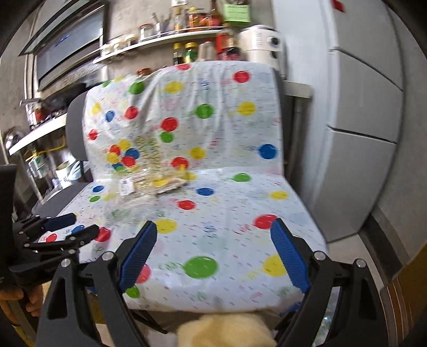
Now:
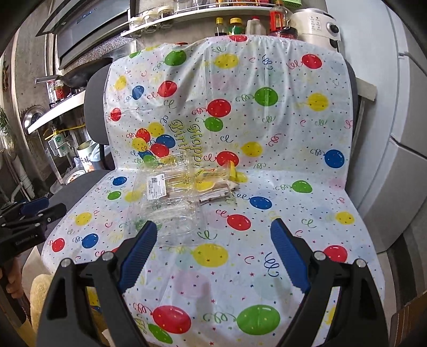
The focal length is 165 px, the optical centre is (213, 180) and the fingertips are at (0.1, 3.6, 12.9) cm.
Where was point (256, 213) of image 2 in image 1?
[201, 198]
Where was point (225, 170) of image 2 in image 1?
[179, 172]
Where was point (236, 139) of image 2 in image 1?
[184, 146]
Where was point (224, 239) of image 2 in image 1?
[175, 216]
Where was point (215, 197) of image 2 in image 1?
[169, 190]
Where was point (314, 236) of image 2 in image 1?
[248, 209]
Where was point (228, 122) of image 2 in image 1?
[177, 134]
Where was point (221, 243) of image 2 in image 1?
[173, 218]
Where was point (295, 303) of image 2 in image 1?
[230, 255]
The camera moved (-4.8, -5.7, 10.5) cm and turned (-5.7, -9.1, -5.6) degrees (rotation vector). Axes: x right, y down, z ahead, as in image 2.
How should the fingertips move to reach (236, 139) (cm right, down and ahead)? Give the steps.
Same point in image 1: (184, 146)
Lens distortion: small
Without the rotation = (184, 146) rotated by (5.7, 9.1, 5.6) degrees = (214, 128)
Parallax in x = 214 − 236 = -22 px
Pixels from centre = 214 − 213 = 1 px
Depth = (focal length × move right − pixels from centre × move ahead) ÷ parallax = (165 × (-4.8) − 1 × 10.5) ÷ (-22) = (-792 − 10.5) ÷ (-22) = -802.5 ÷ (-22) = 36.5 cm
Right of the camera ≈ 5.3 cm
Down from the camera ≈ -9.2 cm
From the fingertips = (right, down, depth) − fingertips = (5.3, -9.2, 36.5) − (0.1, 3.6, 12.9) = (5.2, -12.8, 23.6) cm
Between the fingers? no
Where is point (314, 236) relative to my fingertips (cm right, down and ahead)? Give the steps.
Same point in image 1: (248, 209)
Lens distortion: too large to triangulate
Estimated depth ≈ 23.0 cm
Right of the camera ≈ 17.2 cm
Down from the camera ≈ 9.5 cm
From the fingertips = (right, down, depth) − fingertips = (17.2, 9.5, 23.0) − (0.1, 3.6, 12.9) = (17.1, 5.9, 10.1) cm
Between the fingers? no
